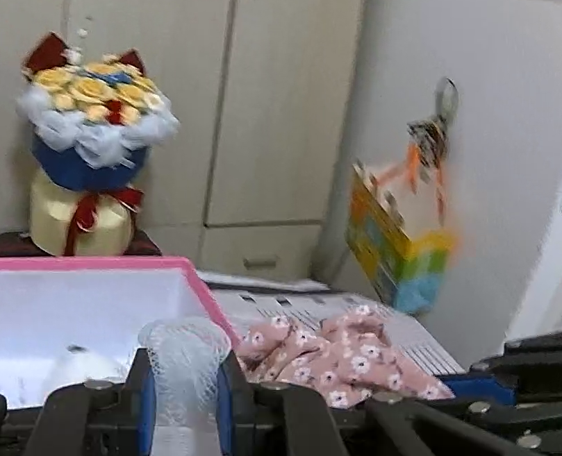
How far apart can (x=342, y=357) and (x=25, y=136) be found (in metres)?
0.955

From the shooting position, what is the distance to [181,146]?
1121mm

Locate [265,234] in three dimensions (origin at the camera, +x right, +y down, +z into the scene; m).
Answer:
(-0.041, 0.017, 1.335)

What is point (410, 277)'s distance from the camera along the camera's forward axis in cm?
97.1

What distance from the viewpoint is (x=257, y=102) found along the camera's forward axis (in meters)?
1.171

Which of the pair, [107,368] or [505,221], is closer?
[107,368]

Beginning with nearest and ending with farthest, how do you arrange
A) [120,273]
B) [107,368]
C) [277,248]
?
[107,368]
[120,273]
[277,248]

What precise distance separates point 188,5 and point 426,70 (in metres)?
0.526

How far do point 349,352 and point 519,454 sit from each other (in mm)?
103

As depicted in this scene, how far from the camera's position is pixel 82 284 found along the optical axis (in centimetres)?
41.2

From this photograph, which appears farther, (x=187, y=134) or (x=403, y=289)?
(x=187, y=134)

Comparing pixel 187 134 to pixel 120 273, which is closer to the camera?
pixel 120 273

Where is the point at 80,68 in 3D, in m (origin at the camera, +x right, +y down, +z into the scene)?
(-0.321, -0.267, 0.781)

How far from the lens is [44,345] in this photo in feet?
1.372

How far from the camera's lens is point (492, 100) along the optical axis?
2.973 feet

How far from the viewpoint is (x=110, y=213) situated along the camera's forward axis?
0.878 meters

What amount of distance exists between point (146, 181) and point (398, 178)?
0.538 meters

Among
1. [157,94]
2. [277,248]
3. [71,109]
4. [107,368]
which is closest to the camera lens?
[107,368]

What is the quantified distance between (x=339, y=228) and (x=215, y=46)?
56.9 cm

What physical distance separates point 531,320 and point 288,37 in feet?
2.606

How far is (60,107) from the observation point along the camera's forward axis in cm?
72.3

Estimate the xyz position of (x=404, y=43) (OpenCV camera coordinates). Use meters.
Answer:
(0.302, -0.426, 1.142)

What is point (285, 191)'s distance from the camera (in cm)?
131.1
